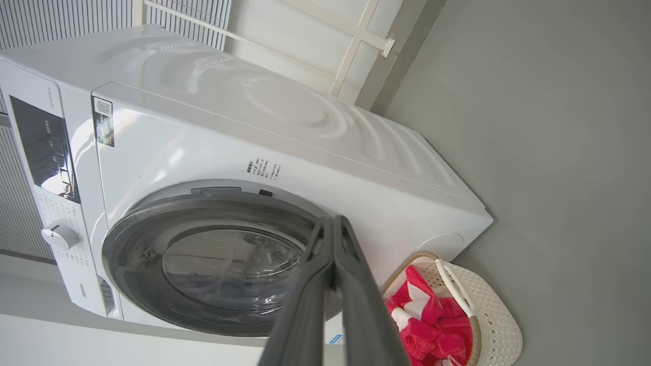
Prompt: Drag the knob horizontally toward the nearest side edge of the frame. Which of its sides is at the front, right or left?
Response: left

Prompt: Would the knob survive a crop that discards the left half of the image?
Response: no

